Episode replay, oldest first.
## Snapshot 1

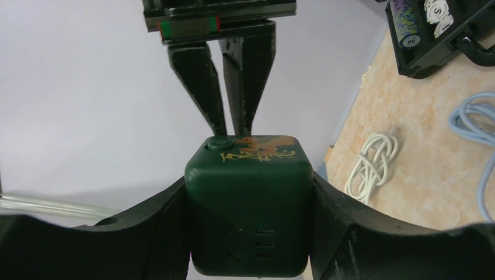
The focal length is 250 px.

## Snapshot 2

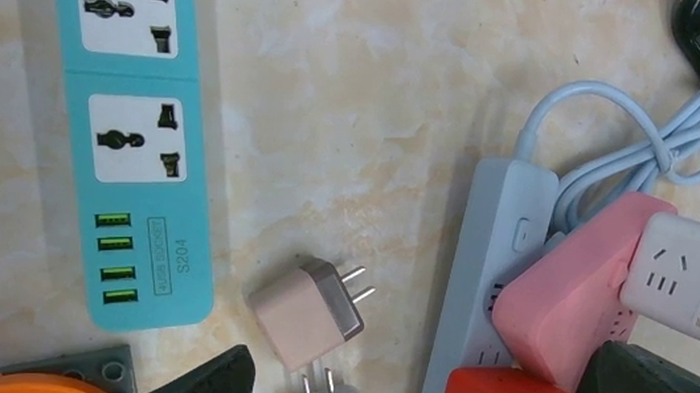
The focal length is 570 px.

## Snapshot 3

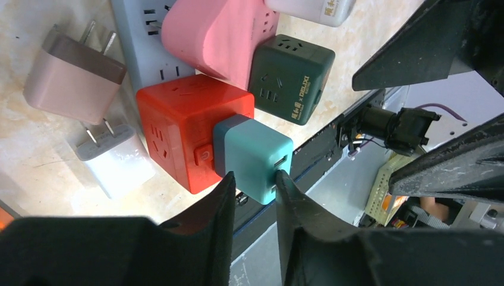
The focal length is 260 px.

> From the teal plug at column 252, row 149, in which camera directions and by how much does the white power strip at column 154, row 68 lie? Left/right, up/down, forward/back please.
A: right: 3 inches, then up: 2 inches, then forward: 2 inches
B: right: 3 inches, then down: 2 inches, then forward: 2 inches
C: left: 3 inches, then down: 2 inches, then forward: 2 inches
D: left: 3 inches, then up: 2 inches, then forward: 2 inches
D
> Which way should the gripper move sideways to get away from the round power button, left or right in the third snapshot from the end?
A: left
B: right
B
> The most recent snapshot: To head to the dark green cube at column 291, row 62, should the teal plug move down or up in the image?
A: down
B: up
B
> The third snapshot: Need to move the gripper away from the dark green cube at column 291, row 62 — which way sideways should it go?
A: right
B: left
B
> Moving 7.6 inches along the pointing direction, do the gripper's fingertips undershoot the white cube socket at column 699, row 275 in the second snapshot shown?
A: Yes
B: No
B
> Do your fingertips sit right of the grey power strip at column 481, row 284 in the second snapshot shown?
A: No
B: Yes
A
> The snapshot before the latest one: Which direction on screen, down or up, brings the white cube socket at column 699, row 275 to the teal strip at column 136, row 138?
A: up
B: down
A
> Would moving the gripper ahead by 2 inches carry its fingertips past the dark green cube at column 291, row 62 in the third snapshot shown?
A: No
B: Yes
A
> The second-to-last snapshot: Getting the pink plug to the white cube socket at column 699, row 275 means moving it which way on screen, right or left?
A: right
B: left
A
